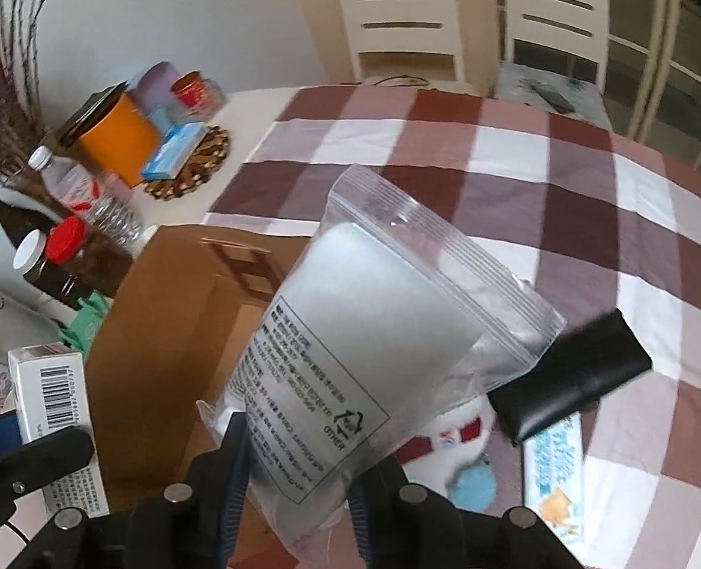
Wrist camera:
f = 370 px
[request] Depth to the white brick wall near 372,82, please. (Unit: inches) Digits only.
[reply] Not found
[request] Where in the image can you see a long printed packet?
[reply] 550,469
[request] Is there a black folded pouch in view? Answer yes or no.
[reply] Yes
